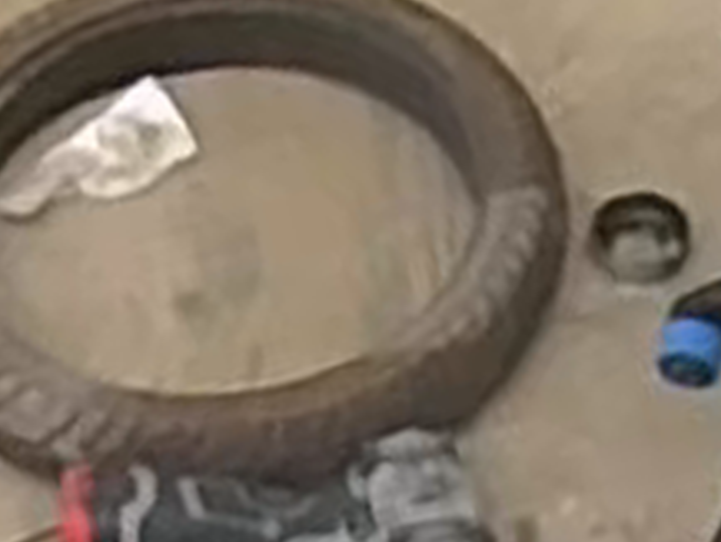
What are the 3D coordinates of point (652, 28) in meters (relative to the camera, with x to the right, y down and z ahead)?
(0.169, -0.141, 1.454)

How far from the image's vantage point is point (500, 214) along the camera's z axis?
1323 mm

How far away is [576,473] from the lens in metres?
1.27

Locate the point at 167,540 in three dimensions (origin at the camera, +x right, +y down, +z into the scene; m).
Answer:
(-0.091, 0.126, 1.173)

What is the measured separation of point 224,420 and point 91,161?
241mm

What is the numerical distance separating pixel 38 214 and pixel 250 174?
124mm

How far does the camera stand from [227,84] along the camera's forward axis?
145.0cm

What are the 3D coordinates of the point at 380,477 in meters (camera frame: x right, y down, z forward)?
(0.009, 0.098, 1.191)

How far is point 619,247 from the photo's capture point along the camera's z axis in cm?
134.3

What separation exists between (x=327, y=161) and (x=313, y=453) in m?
0.25

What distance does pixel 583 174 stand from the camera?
1374 mm

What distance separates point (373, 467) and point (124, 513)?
0.398 ft

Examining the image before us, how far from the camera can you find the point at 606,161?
4.529 feet

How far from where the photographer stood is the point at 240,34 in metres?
1.45

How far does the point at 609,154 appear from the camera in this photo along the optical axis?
138.3cm

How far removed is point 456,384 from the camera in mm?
1264
